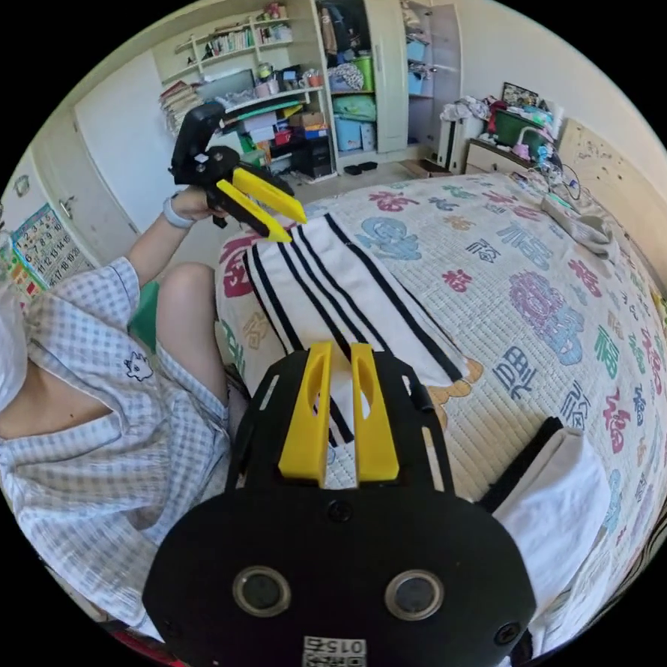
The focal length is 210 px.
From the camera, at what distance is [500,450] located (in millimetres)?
169

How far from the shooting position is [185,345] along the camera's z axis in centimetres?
41.7

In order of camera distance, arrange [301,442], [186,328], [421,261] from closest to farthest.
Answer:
[301,442] < [421,261] < [186,328]

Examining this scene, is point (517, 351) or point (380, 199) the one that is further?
point (380, 199)

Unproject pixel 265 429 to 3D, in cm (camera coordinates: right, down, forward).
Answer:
(-2.5, 3.4, 6.9)

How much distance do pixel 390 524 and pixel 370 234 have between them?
16.42 inches

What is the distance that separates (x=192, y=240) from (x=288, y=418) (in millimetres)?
1958

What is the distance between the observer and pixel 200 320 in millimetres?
432

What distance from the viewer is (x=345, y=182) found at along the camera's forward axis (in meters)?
1.531

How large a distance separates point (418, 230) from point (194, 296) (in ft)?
1.617

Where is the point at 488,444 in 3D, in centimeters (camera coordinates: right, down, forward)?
(17.5, 12.3, 17.7)

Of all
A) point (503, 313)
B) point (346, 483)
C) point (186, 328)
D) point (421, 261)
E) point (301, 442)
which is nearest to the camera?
point (301, 442)

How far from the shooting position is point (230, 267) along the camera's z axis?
0.355 metres

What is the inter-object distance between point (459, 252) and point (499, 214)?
263 millimetres

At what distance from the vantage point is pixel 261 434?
6.8 cm

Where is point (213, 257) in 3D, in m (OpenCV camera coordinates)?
(-0.798, -0.512, 1.230)

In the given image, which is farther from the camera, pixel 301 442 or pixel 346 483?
pixel 346 483

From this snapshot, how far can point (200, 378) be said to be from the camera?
443 millimetres

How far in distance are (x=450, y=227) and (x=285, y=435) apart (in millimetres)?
466

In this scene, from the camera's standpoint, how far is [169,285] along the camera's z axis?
0.388 metres

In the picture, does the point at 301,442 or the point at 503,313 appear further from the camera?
the point at 503,313

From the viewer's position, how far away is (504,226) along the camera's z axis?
1.173 ft

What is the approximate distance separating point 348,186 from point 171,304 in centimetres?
163.6
